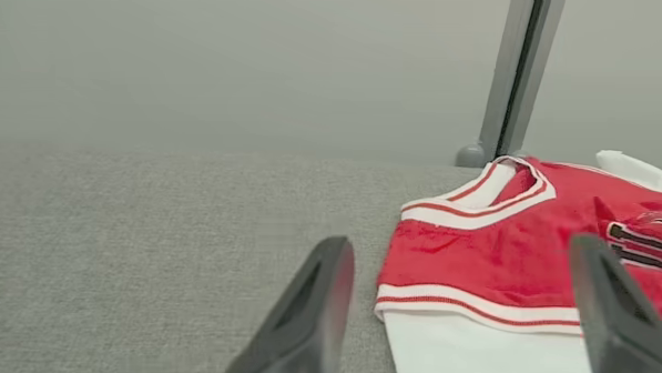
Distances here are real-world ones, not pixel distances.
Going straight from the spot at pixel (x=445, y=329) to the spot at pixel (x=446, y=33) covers 0.505 m.
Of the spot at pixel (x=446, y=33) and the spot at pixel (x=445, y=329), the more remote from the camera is the spot at pixel (x=446, y=33).
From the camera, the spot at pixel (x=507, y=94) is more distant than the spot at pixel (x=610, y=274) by 0.617 m.
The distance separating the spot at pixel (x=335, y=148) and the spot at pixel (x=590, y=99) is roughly 0.353 m.
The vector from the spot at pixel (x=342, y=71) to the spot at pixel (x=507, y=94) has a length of 0.217 m.
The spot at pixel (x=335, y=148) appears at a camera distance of 0.744 m.
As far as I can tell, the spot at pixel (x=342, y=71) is 0.695 m from the camera.
